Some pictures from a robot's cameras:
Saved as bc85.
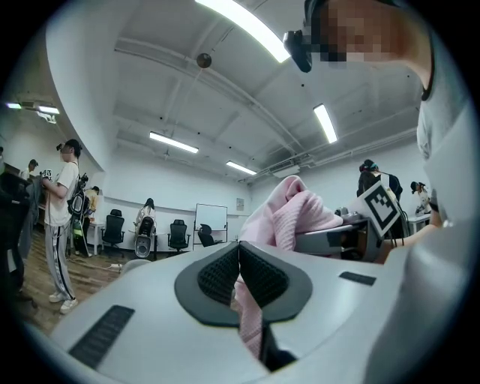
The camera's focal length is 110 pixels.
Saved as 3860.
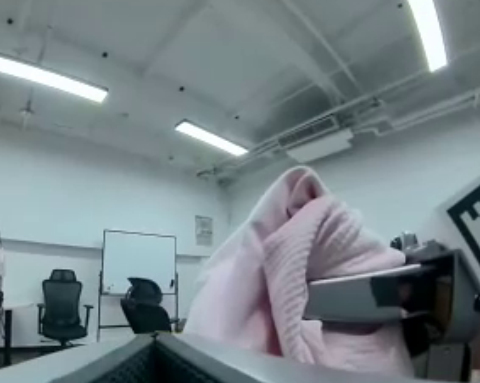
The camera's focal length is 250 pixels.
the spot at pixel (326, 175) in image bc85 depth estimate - 3.01 m.
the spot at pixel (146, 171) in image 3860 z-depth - 3.77 m.
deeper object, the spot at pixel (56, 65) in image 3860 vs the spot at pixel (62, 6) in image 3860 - The spot at pixel (56, 65) in image 3860.
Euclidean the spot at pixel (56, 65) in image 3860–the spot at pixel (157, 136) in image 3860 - 1.76 m.
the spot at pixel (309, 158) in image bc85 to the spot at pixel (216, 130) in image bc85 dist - 2.63 m.
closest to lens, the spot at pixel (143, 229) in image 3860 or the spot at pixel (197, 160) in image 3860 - The spot at pixel (143, 229) in image 3860.
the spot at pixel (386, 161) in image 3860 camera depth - 3.56 m.
